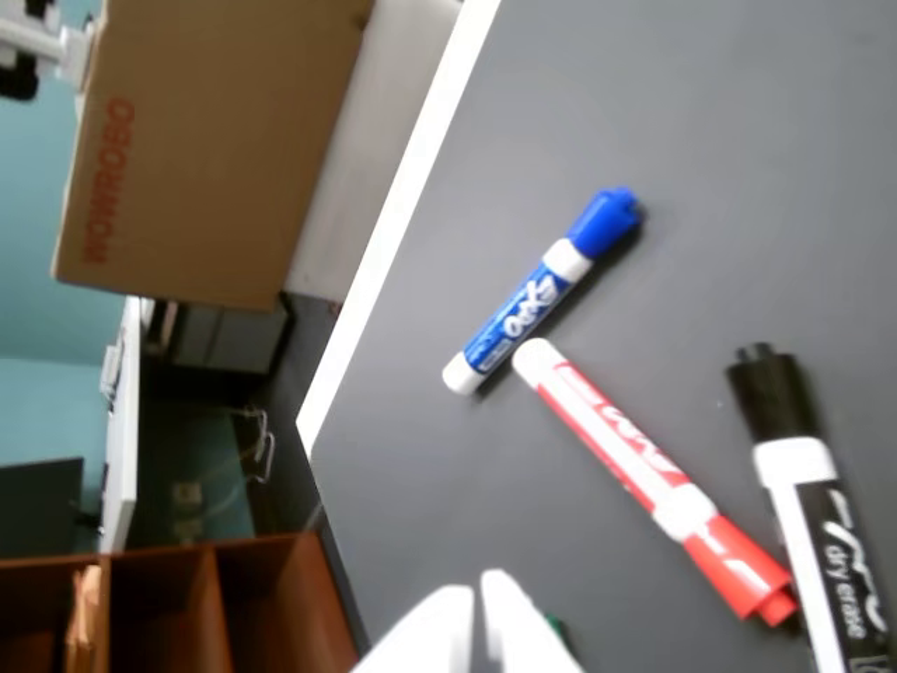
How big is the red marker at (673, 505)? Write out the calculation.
Physical size ≈ 12.2 cm
Edge pixels: (518, 349), (785, 617)
Apparent size = sqrt((785 - 518)^2 + (617 - 349)^2) = 378 px
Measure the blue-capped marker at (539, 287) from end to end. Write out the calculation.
Physical size ≈ 12.3 cm
Edge pixels: (446, 385), (631, 193)
Apparent size = sqrt((631 - 446)^2 + (385 - 193)^2) = 267 px
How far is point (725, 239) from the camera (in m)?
0.160
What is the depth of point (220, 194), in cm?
57.7
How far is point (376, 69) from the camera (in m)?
0.573
